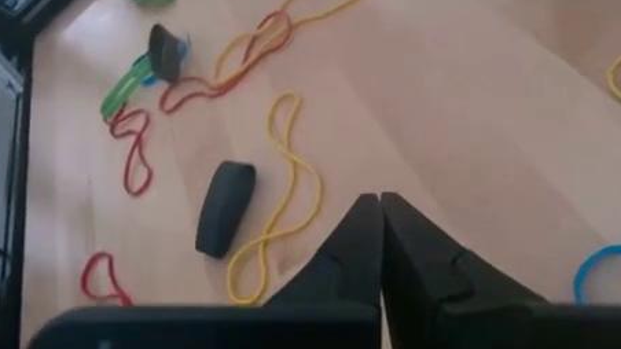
<question>Can you estimate how far the surface at 481,232 is from the surface at 487,271?</question>
<answer>Roughly 5.6 inches.</answer>
<question>How far into the scene is the surface at 481,232, counting from the camera?</question>
<answer>Roughly 8.0 inches.</answer>
<question>Give me the range from the camera to the surface at 25,4.</question>
<answer>Roughly 25.2 inches.</answer>
<question>For this photo, is the surface at 563,267 or the surface at 39,307 closer to the camera?</question>
<answer>The surface at 563,267.</answer>
<question>What's the depth to the surface at 487,271?</question>
<answer>Roughly 2.8 inches.</answer>
<question>Can you measure the surface at 39,307 to the surface at 290,340?</question>
<answer>Roughly 16.0 inches.</answer>
<question>How much distance lies between the surface at 198,66 and the surface at 563,267, point to point?</question>
<answer>Roughly 12.3 inches.</answer>
<question>camera distance: the surface at 198,66 less than the surface at 290,340?</question>
<answer>No.</answer>
